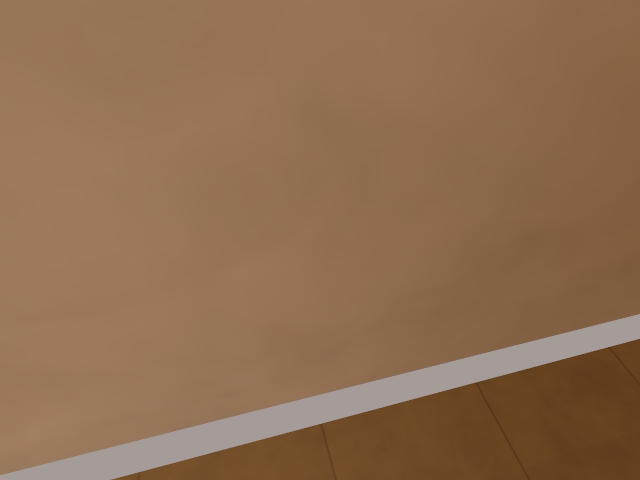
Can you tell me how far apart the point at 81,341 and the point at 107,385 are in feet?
0.724

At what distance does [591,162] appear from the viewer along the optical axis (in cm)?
97.2

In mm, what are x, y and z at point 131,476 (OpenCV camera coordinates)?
(-594, 745, 1312)

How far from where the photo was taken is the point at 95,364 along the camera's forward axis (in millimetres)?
1025

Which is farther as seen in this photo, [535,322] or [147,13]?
[535,322]

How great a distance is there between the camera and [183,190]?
0.730 metres

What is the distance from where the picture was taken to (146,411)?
49.63 inches

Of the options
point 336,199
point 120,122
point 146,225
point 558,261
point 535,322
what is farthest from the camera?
point 535,322

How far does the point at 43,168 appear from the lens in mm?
635

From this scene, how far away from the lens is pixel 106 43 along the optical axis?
0.539 metres

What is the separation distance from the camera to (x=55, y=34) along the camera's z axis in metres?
0.517

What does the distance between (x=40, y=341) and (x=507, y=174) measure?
3.584 feet

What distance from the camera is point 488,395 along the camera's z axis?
4.998 feet

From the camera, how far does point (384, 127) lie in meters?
0.747

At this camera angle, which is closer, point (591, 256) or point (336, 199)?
point (336, 199)

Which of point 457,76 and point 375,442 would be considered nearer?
point 457,76

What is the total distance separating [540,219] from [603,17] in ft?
1.663

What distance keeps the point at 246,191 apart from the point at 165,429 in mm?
1017

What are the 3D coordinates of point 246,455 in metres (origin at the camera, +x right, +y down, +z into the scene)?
(-0.241, 0.705, 1.363)

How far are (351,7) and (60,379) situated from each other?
1.059 metres

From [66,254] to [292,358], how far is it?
0.713 m

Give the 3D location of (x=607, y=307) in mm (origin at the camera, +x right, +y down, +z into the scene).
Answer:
(1132, 266, 1640)

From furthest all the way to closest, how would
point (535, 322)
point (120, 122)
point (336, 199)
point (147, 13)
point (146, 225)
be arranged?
point (535, 322)
point (336, 199)
point (146, 225)
point (120, 122)
point (147, 13)
